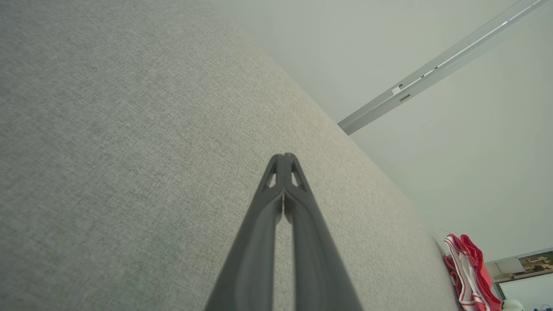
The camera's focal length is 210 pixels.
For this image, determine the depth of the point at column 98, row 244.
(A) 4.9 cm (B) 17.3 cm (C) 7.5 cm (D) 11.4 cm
(D)
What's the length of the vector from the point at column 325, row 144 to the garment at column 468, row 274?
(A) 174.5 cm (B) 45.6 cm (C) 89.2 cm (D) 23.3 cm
(B)
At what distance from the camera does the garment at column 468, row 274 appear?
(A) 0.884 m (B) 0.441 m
(B)
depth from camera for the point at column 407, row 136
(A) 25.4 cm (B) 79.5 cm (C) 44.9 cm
(B)
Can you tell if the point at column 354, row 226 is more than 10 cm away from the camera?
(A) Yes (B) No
(A)
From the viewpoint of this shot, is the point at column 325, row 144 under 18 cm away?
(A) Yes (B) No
(B)
